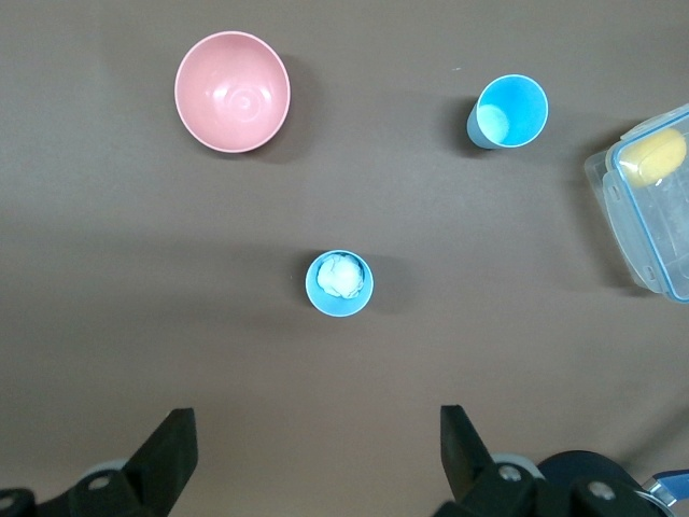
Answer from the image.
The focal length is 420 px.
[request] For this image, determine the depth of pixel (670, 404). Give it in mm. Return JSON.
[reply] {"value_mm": 557}
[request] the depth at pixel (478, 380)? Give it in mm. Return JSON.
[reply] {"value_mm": 560}
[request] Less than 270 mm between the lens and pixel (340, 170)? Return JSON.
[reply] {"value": false}
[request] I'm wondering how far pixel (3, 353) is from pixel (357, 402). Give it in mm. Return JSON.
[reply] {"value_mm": 498}
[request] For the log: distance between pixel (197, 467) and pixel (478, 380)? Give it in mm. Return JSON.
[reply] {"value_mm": 413}
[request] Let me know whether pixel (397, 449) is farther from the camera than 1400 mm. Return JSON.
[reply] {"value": false}
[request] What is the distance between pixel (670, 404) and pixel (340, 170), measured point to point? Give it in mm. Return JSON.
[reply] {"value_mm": 541}
